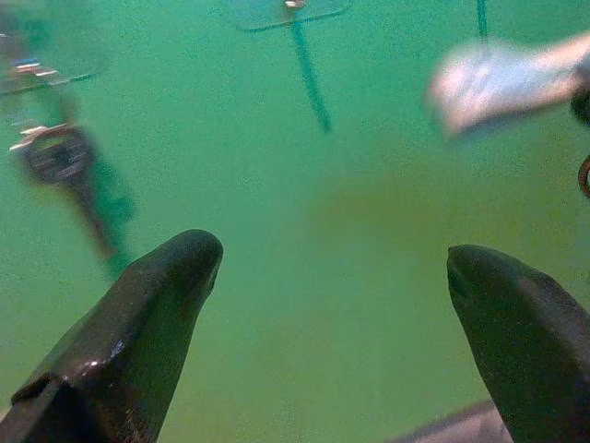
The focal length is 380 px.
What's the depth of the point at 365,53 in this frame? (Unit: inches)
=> The camera is 8.7 inches from the point at 365,53.
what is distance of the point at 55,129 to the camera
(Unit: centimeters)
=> 18.6 centimeters from the camera.
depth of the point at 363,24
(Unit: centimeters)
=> I'd estimate 21.5 centimeters.
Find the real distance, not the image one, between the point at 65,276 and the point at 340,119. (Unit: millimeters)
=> My estimate is 182 millimeters.
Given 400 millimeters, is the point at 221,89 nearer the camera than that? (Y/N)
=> Y
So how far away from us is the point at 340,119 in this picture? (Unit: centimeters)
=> Its depth is about 22.8 centimeters.
